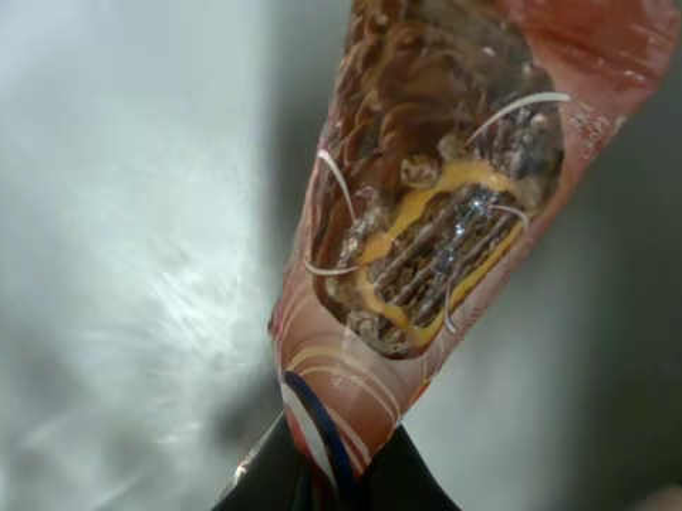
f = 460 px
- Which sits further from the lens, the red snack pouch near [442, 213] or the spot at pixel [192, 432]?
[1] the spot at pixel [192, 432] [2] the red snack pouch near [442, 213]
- 1
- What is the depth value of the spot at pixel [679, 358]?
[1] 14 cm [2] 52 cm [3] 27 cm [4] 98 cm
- 1
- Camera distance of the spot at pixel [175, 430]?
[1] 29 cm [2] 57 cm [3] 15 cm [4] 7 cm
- 3
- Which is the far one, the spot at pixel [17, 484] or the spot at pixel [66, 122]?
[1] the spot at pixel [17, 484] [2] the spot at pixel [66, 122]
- 1
